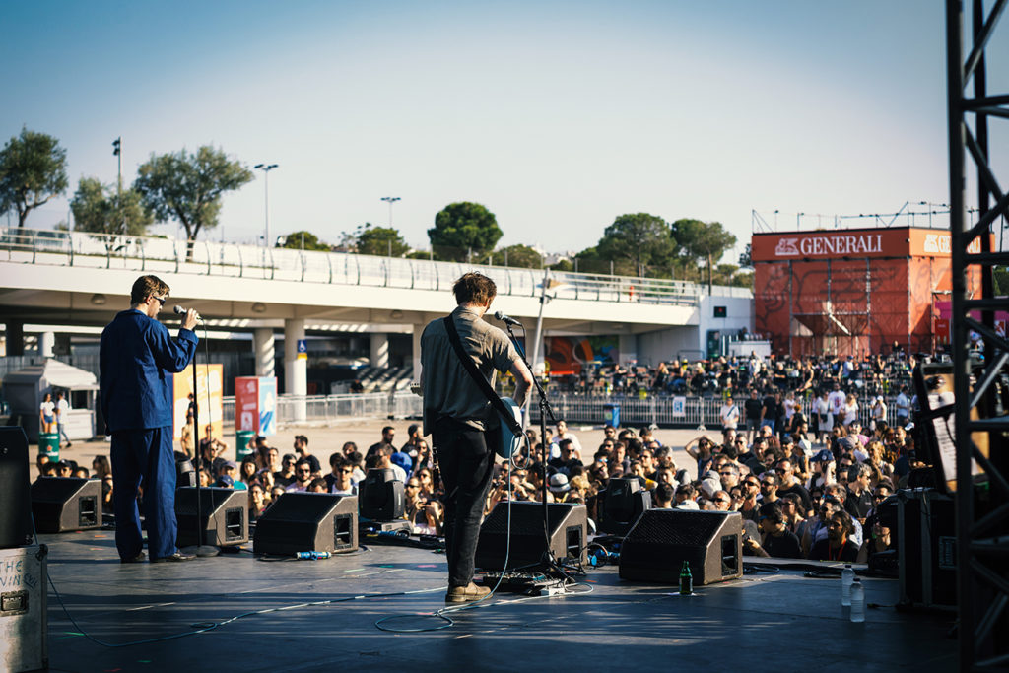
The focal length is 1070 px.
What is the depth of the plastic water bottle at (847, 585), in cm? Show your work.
Endpoints: (848, 564), (848, 607)
Real size: about 22.1 cm
Size in pixels = 607 - 564 = 43 px
Distance from the camera = focal length * real size / size in pixels = 1070 * 22.1 / 43 = 549.9 cm
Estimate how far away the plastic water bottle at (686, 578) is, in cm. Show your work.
Endpoints: (686, 560), (685, 595)
Real size: about 19.6 cm
Size in pixels = sqrt((686 - 685)^2 + (595 - 560)^2) = 35 px
Distance from the camera = focal length * real size / size in pixels = 1070 * 19.6 / 35 = 599.2 cm
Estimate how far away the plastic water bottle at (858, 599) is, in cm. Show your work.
Endpoints: (857, 577), (857, 622)
Real size: about 22.1 cm
Size in pixels = 622 - 577 = 45 px
Distance from the camera = focal length * real size / size in pixels = 1070 * 22.1 / 45 = 525.5 cm
